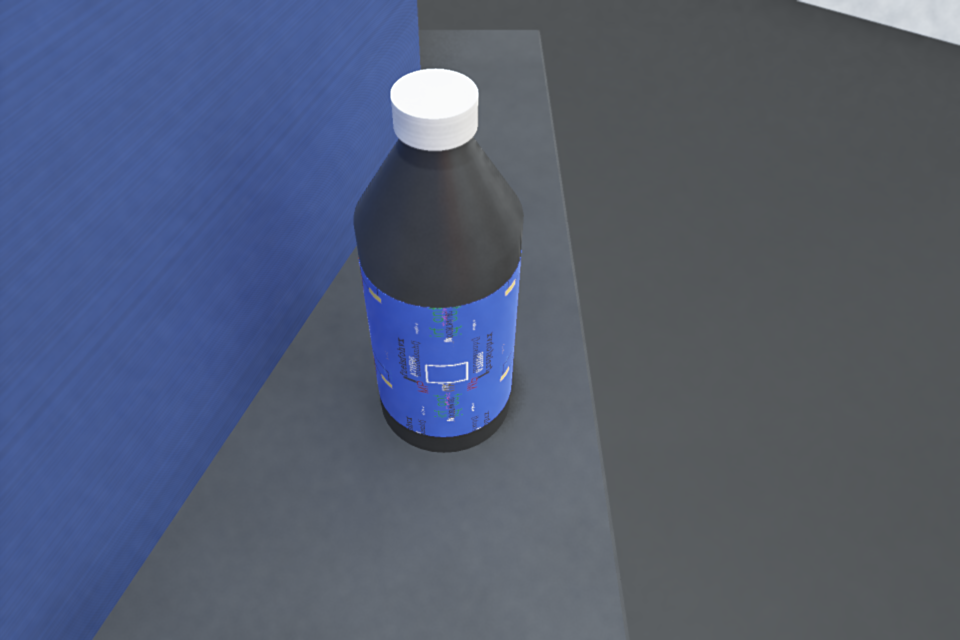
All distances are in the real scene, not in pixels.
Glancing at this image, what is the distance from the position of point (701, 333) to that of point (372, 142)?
1146 mm

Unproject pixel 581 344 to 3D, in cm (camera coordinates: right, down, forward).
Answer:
(5.7, 1.4, 42.4)

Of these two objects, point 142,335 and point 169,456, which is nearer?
point 142,335

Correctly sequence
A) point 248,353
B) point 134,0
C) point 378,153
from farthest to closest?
point 378,153
point 248,353
point 134,0

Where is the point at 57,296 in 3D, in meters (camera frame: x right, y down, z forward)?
(-0.138, -0.008, 0.248)

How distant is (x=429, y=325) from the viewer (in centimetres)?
30.3

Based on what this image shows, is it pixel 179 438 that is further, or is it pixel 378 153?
pixel 378 153

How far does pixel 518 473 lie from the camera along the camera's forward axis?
37.1 cm

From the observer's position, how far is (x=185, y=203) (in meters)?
0.30

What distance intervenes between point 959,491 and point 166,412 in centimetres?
134.7

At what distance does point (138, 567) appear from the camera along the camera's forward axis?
0.34 metres

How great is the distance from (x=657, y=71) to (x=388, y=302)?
198.2 cm

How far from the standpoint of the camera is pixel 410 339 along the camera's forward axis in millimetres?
312

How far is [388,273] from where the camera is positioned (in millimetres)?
288

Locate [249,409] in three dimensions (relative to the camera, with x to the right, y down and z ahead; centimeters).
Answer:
(-12.0, 4.6, 39.3)

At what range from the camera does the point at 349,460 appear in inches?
14.73

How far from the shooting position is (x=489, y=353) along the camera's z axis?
0.33 m

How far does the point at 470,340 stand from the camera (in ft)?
1.03

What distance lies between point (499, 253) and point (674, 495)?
1.06 meters

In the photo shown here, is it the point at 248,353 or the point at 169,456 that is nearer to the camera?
the point at 169,456

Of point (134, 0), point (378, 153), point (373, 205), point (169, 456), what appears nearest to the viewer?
point (134, 0)

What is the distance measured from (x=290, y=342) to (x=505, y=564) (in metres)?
0.17

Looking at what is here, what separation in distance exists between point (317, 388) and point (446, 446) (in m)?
0.08
